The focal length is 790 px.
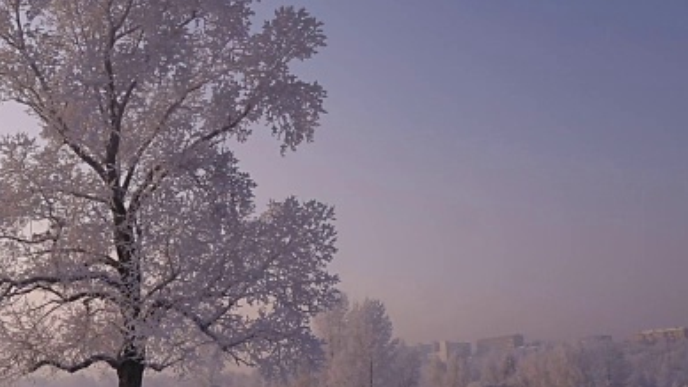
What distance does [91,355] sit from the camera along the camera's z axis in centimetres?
2174

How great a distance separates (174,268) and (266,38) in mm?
7158

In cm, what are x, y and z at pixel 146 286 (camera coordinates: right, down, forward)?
(-502, 236, 1977)

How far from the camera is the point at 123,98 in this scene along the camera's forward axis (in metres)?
22.1

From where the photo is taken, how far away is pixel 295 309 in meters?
20.7

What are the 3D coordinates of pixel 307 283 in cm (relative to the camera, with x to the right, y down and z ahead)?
(-97, 236, 2080)

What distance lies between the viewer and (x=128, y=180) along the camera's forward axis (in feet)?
71.3

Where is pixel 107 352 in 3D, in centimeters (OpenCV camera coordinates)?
(-659, 441, 2168)

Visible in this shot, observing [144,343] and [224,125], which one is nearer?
[144,343]

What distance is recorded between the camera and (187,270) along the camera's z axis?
19.4 m

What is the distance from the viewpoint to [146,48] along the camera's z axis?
21291mm

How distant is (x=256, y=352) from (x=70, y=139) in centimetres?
763

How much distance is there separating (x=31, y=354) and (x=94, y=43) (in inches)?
347

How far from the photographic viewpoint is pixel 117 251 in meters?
21.1

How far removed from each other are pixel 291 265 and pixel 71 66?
7.69 metres

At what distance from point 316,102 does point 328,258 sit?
15.2 feet

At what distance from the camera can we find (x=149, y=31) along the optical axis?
71.2 feet

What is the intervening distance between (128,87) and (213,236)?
5.24 meters

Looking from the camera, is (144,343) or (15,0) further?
(15,0)

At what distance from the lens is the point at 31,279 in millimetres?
20662
